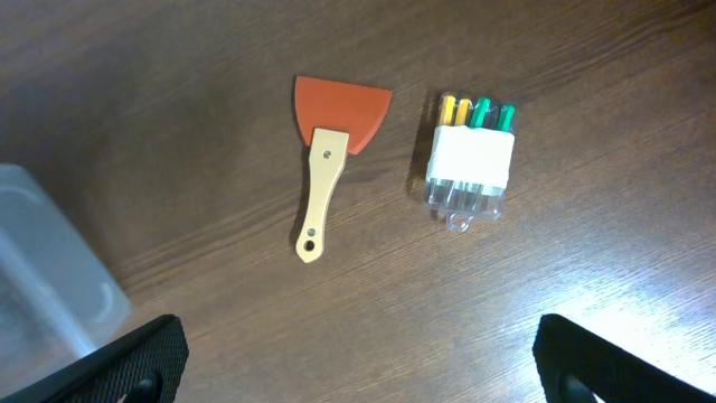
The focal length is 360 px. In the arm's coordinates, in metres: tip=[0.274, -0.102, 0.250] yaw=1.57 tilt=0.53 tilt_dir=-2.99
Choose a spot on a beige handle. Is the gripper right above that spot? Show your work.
Beige handle: at (329, 144)
Going straight down, the gripper lands at: (378, 262)
Gap right in the image ≈ -0.047 m
Gap up in the image ≈ 0.113 m
Image right, in the arm's axes = (cos(yaw), sin(yaw)) = (cos(1.57), sin(1.57)) = (0.001, 1.000)
Image up, in the arm's axes = (-sin(yaw), cos(yaw)) = (-1.000, 0.001)
Move = gap right × image right + gap up × image up = -0.047 × (0.001, 1.000) + 0.113 × (-1.000, 0.001) = (-0.113, -0.047) m
Target = tip + move = (0.274, -0.102) + (-0.113, -0.047) = (0.161, -0.149) m
Distance to move = √((-0.113)² + (-0.047)²) = 0.122 m
Lined up (within 0.02 m)? 0.122 ≥ 0.02, so no
